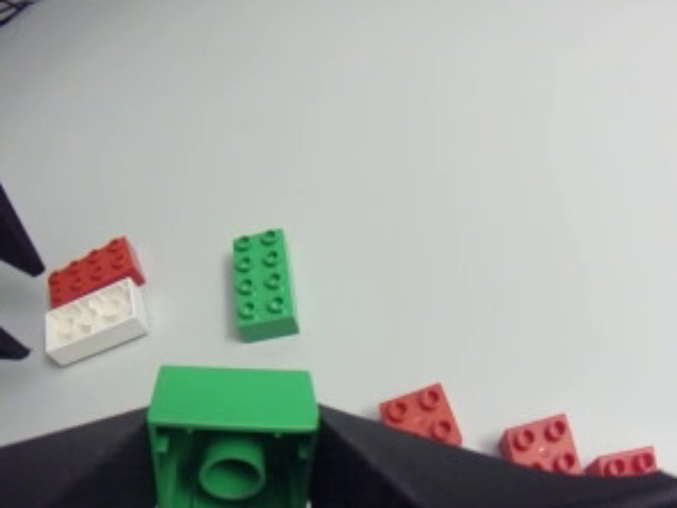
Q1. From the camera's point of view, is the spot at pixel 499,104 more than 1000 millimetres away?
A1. Nope

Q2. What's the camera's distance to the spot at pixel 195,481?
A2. 10.3 centimetres

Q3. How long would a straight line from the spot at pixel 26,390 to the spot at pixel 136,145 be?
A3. 23.4 centimetres

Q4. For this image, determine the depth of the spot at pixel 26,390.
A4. 28.3 centimetres

